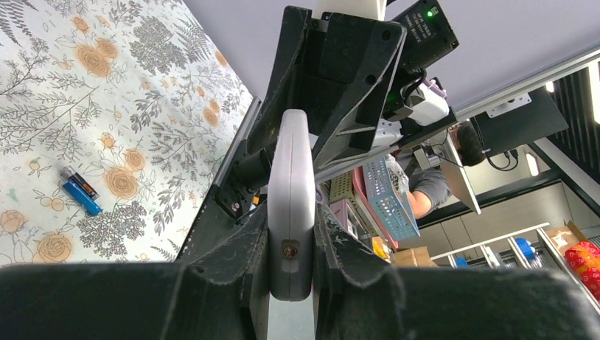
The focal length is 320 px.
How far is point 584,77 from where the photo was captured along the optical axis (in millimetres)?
3273

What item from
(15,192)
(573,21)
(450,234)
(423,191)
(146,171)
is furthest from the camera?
(450,234)

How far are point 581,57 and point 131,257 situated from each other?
0.962 m

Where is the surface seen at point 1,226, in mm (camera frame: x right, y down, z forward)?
(-244, 46, 256)

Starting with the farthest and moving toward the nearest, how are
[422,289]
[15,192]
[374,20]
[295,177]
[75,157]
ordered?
[75,157] > [15,192] > [374,20] > [295,177] > [422,289]

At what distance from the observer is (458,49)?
2.430ft

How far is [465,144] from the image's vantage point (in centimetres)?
106.2

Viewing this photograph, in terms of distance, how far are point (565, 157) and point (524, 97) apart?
15.113ft

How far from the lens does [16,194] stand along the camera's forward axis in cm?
27.4

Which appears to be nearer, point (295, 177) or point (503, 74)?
point (295, 177)

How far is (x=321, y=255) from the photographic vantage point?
8.3 cm

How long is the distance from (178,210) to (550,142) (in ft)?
18.655

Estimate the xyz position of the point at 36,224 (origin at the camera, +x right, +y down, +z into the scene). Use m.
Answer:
(-0.234, 0.048, 0.278)

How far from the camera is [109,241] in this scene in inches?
13.01

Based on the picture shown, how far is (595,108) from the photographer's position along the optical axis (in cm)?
318.2

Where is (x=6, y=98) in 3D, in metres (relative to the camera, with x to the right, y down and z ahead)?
(-0.280, -0.068, 0.299)

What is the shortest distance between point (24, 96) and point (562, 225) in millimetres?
5120

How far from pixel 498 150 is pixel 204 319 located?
105.6cm

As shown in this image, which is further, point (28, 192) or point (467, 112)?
point (467, 112)

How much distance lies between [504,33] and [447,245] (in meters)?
4.397

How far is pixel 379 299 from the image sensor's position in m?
0.033

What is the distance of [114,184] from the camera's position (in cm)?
36.4

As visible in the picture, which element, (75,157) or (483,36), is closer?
(75,157)
